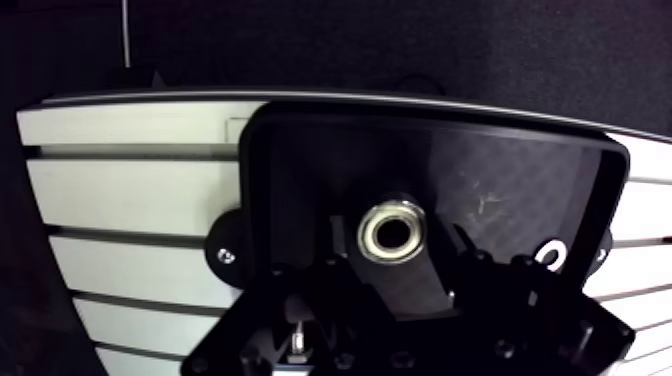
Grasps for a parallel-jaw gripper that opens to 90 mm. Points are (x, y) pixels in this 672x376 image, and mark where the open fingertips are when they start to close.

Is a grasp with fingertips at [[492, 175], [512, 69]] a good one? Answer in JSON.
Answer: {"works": true}

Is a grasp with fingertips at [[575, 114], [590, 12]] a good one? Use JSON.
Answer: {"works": false, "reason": "misses"}

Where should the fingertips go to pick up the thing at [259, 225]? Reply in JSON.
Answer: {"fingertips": [[469, 151], [481, 89]]}

